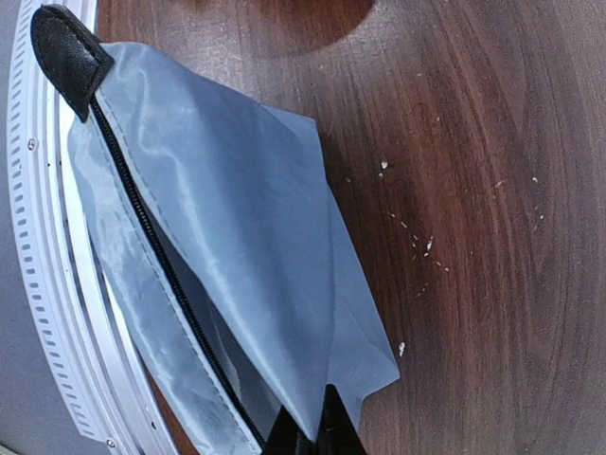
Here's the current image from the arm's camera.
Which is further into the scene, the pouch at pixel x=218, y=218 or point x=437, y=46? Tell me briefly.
Farther: point x=437, y=46
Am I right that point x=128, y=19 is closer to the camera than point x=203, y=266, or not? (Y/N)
N
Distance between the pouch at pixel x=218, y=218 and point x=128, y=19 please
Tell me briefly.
Straight line: 219 mm.
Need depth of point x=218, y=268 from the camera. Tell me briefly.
64 mm.
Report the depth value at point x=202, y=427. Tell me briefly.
Approximately 91 mm.
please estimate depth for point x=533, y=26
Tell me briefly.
139 mm from the camera.
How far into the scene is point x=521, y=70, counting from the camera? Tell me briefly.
It's 145 mm away.
